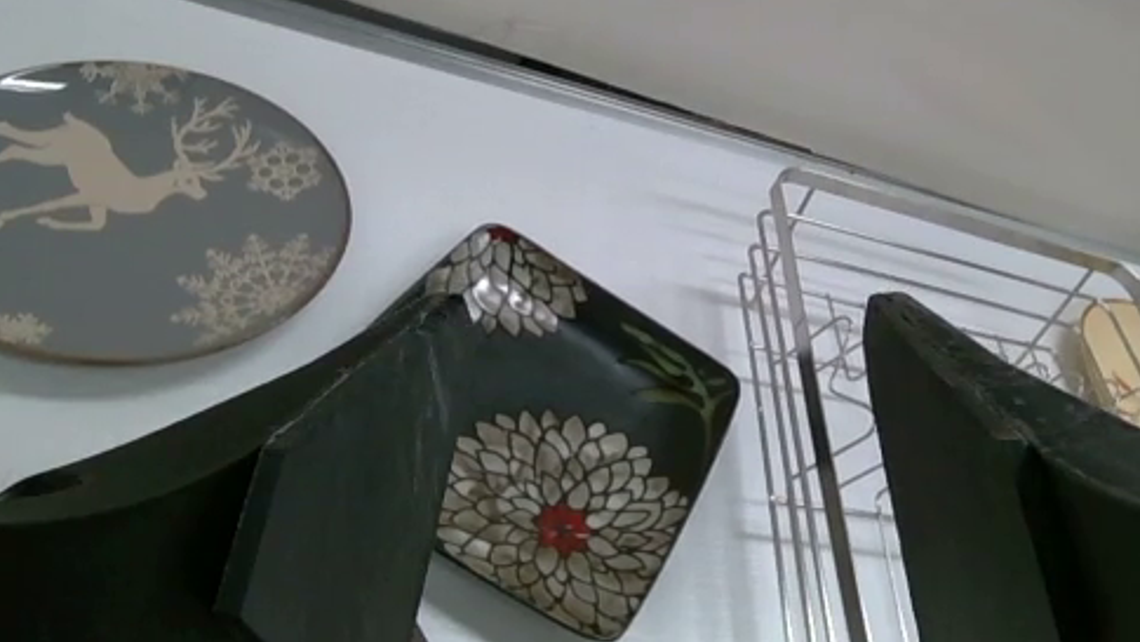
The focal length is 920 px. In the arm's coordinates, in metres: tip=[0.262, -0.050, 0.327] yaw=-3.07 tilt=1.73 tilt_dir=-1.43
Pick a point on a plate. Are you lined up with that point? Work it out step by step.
Plate: pixel (142, 212)
Where the gripper would land if lowered straight down: below the picture
Gap right in the picture ~ -0.185 m
Gap up in the picture ~ 0.264 m
Picture right, in the arm's axes = (cos(yaw), sin(yaw)) = (cos(-3.07), sin(-3.07)) = (-0.997, -0.072)
Picture up, in the arm's axes = (-sin(yaw), cos(yaw)) = (0.072, -0.997)
Move = gap right * picture right + gap up * picture up = -0.185 * (-0.997, -0.072) + 0.264 * (0.072, -0.997) = (0.203, -0.250) m
New position = tip + move = (0.262, -0.050) + (0.203, -0.250) = (0.465, -0.300) m
Length of the move = sqrt(0.203**2 + (-0.250)**2) = 0.322 m
Lined up (within 0.02 m)? 0.322 >= 0.02, so no
